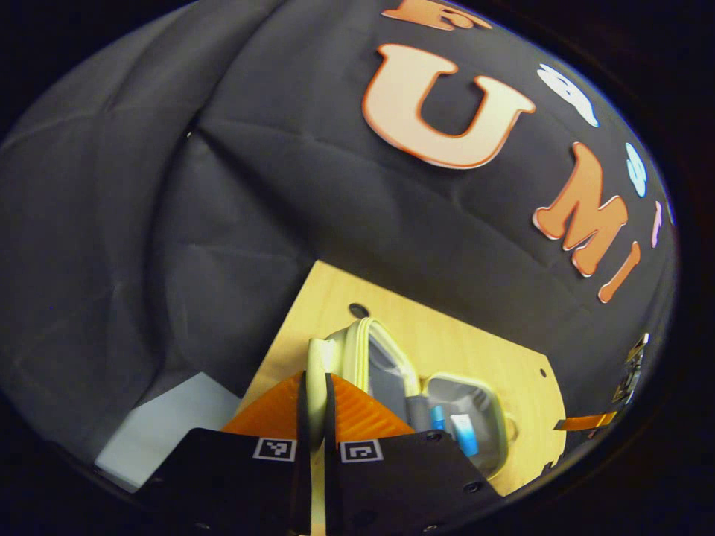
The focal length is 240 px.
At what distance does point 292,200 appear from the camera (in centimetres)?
53.5

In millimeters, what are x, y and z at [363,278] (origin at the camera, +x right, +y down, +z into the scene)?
(19, 36, 699)

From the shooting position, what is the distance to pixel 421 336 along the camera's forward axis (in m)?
0.582

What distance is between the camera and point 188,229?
0.494 m

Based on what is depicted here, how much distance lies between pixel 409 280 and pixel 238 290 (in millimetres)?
497

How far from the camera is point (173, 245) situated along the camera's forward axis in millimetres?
490

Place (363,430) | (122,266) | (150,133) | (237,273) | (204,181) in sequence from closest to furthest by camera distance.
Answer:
(363,430) → (150,133) → (122,266) → (204,181) → (237,273)

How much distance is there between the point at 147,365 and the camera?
519 mm

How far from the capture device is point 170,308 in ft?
1.885

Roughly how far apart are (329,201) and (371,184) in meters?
0.107

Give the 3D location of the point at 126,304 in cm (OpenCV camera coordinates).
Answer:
(-58.1, 10.6, 38.6)

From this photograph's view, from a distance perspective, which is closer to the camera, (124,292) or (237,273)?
(124,292)

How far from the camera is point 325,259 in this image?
0.669 m

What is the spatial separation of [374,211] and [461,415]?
1.790ft

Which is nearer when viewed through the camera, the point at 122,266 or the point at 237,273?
the point at 122,266

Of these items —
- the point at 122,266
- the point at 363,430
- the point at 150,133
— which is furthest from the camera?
the point at 122,266

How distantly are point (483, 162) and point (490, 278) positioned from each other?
13.44 inches

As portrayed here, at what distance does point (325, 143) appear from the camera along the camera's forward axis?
1.472ft

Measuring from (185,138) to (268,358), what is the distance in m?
0.584

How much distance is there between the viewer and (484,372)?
0.544 metres

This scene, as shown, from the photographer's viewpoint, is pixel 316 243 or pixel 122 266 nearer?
pixel 122 266

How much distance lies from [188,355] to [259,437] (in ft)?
3.261

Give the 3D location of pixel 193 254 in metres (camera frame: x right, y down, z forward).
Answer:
(-0.441, -0.044, 0.535)
